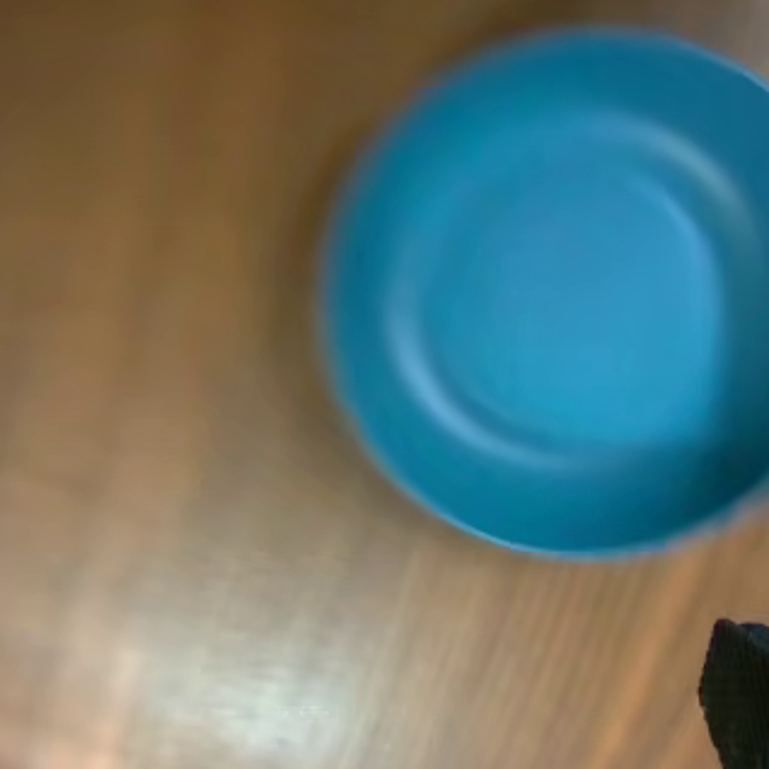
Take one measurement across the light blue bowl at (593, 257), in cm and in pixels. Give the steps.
True span: about 20.6 cm
Edge pixels: (592, 30), (592, 554)
Apparent span = 554 - 30 = 524 px
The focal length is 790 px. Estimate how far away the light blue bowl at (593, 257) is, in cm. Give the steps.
Depth = focal length * true span / apparent span = 790 * 20.6 / 524 = 31.1 cm
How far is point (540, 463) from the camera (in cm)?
34.5
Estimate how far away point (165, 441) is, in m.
0.384
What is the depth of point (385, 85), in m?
0.344
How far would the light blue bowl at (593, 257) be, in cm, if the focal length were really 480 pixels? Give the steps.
Depth = focal length * true span / apparent span = 480 * 20.6 / 524 = 18.9 cm
